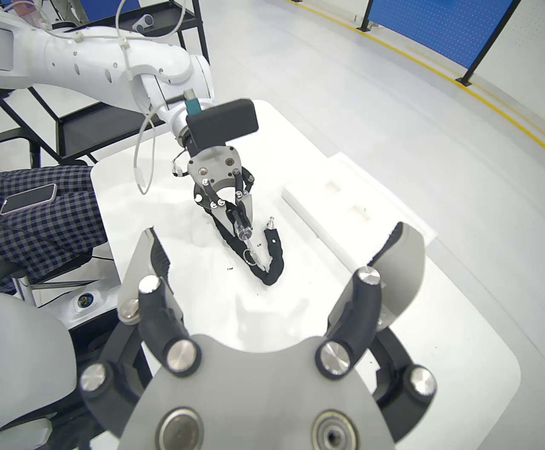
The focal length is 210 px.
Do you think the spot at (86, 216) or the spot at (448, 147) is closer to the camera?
spot at (86, 216)
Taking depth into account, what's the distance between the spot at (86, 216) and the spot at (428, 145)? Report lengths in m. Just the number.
2.20
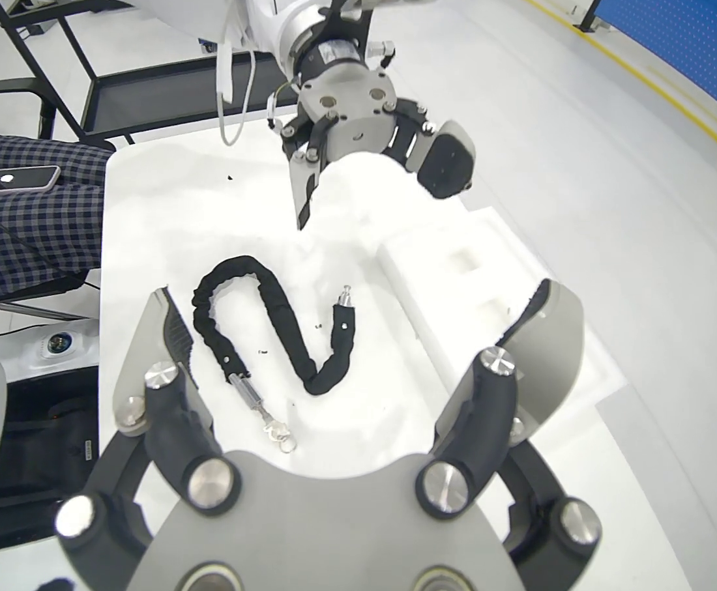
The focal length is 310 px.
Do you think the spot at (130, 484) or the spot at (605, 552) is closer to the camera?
spot at (130, 484)
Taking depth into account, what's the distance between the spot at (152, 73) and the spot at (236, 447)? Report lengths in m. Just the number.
1.37
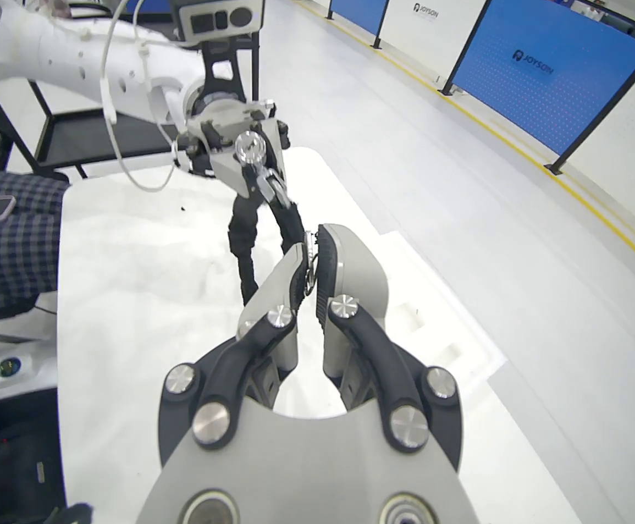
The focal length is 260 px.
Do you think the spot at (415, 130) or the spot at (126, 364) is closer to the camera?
spot at (126, 364)
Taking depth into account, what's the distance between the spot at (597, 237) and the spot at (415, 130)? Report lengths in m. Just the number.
1.76
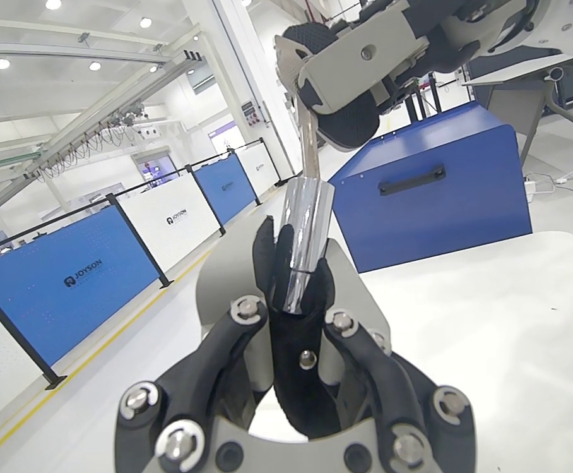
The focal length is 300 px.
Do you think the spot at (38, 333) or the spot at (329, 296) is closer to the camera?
spot at (329, 296)
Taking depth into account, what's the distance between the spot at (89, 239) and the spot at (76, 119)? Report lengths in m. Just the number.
3.43
